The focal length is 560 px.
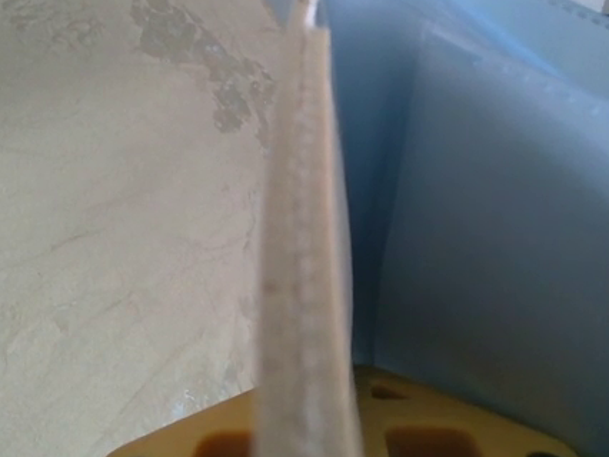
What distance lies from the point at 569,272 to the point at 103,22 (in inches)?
16.38

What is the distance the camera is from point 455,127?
0.065 m

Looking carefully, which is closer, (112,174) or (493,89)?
(493,89)

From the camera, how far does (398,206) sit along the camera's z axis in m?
0.075

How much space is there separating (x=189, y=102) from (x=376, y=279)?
15.54 inches

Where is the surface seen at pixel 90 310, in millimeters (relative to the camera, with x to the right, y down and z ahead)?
(-118, 45, 315)

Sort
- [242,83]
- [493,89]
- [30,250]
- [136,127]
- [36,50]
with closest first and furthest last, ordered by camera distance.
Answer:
[493,89] → [30,250] → [36,50] → [136,127] → [242,83]

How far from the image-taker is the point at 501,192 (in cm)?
6.4

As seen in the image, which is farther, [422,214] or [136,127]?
[136,127]

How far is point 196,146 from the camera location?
0.434 metres

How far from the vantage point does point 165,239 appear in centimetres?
37.6

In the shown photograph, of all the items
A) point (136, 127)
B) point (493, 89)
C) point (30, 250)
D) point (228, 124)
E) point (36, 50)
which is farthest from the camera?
point (228, 124)

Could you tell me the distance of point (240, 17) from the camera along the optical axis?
562 millimetres

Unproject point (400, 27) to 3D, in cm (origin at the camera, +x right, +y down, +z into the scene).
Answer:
(1.2, -2.4, 6.5)

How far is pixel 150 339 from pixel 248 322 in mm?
86

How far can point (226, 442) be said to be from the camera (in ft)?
0.244

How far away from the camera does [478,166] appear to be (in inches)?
2.54

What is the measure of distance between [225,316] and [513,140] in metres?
0.348

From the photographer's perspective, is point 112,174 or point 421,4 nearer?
point 421,4

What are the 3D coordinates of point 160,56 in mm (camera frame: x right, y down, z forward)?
(-114, -137, 439)

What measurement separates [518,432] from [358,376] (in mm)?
27

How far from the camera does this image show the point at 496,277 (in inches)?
2.71

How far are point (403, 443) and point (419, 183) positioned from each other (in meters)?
0.033
